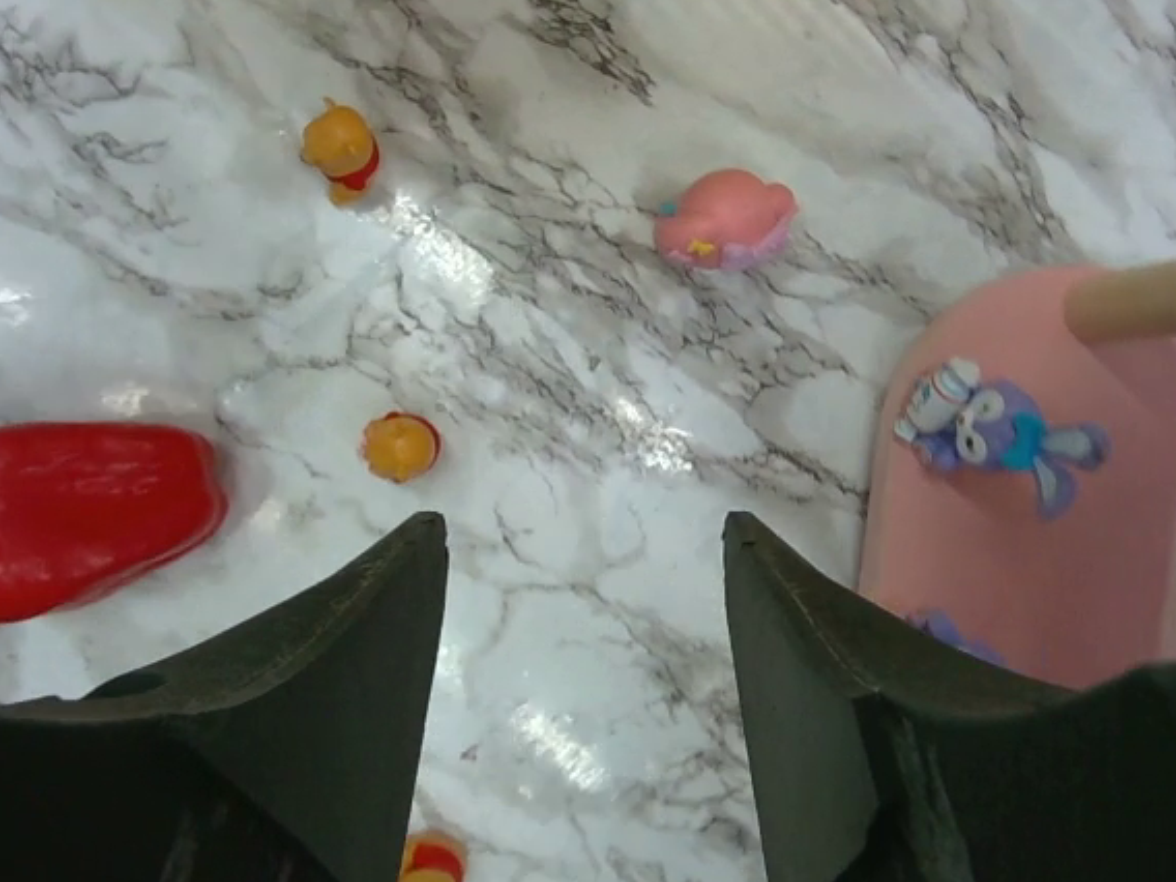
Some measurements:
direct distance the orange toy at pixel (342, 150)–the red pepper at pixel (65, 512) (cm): 16.2
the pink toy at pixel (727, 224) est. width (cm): 5.3
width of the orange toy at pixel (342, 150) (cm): 2.5
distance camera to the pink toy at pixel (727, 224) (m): 0.313
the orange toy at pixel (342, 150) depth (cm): 30.3
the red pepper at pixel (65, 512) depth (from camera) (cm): 27.9
